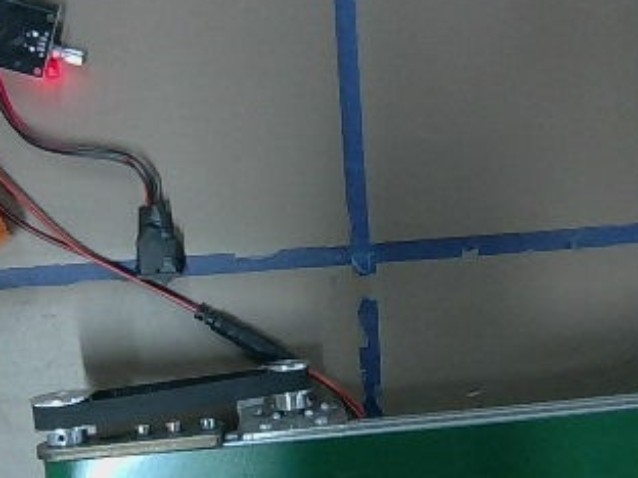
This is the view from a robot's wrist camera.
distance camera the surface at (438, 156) The surface at (438, 156) has a depth from the camera of 47 centimeters.
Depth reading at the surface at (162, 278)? Relative to the camera, the surface at (162, 278) sits at a depth of 46 centimeters.
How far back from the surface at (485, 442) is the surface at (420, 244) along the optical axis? Relative to the camera, the surface at (420, 244) is deeper than the surface at (485, 442) by 7 centimeters.
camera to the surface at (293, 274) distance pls Measured from the camera, the surface at (293, 274) is 47 centimeters away.
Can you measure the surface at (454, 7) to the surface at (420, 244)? Between the surface at (454, 7) and the surface at (420, 244), the distance is 11 centimeters.
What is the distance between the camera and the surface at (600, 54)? The surface at (600, 54) sits 48 centimeters from the camera.
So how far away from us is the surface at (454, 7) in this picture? The surface at (454, 7) has a depth from the camera of 47 centimeters.
